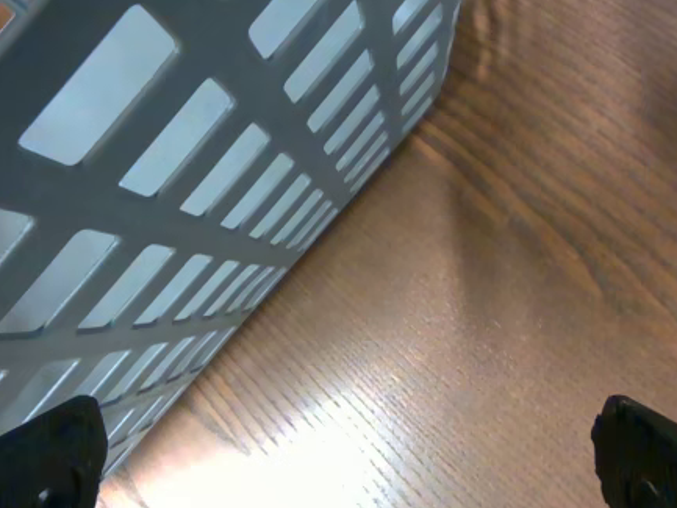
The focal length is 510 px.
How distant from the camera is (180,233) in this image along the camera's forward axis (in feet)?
0.394

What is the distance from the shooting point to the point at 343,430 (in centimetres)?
26.5

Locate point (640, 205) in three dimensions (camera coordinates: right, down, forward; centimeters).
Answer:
(15.1, -2.4, 25.1)

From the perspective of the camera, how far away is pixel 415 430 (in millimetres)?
258

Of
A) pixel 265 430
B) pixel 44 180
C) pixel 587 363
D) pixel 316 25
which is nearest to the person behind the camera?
pixel 44 180

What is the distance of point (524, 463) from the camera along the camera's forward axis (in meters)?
0.245

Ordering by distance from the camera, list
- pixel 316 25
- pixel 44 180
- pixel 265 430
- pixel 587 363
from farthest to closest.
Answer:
1. pixel 265 430
2. pixel 587 363
3. pixel 316 25
4. pixel 44 180

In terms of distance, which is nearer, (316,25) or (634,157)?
(316,25)

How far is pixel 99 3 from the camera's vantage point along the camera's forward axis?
63mm

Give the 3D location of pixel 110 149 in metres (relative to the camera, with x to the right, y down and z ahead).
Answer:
(-0.037, -0.017, 0.081)

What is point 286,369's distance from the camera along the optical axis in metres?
0.276

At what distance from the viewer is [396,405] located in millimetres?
261

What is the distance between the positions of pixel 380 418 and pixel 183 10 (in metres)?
0.228

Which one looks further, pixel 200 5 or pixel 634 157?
pixel 634 157

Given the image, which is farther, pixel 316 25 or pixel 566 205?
pixel 566 205

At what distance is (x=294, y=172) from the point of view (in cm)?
15.2

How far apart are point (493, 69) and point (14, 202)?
0.851ft

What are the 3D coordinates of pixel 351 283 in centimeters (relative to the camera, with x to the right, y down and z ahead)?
(0.7, 1.6, 27.5)

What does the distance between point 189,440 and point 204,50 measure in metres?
0.249

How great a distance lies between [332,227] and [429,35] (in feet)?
0.441

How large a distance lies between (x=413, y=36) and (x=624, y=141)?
16.1 centimetres

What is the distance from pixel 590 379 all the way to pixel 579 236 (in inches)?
2.76

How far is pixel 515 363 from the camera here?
253mm
